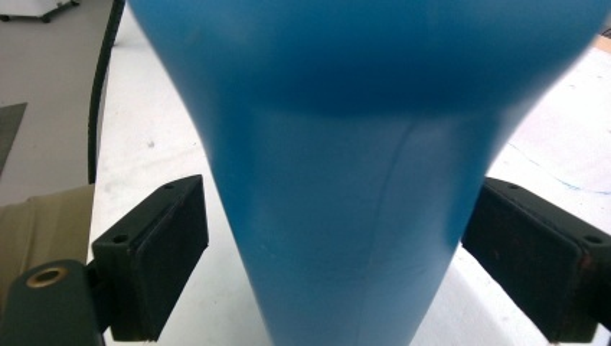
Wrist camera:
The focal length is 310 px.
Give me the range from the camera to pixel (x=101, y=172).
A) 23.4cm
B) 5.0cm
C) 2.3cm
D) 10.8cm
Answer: A
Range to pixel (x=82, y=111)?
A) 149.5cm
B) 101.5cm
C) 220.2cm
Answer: A
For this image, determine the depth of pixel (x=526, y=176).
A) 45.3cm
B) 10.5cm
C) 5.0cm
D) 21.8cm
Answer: D
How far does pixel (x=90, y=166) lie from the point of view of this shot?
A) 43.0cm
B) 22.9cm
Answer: A
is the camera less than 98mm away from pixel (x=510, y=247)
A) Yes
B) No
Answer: A
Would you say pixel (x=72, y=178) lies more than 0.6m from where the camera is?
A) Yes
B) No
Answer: A
